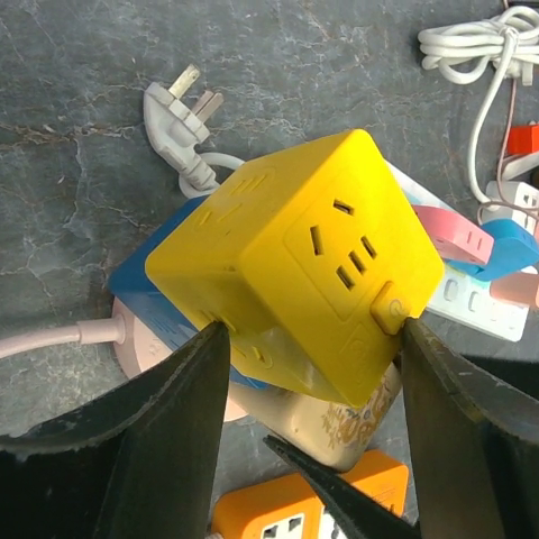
Q1. In a copy of this image mirrored left-to-right, is the white power strip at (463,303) to the left or right of the yellow cube adapter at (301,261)?
A1. left

Q2. Would the yellow cube adapter need a longer hook than the white power strip to pull it in to the camera?
A2. no

Q3. If a robot cleared objects in order of distance from the camera, farthest first, would the white power strip be cleared before the yellow cube adapter?
A3. yes

Q4. Going to the yellow cube adapter after the white power strip, would the gripper head right or left?
A4. left

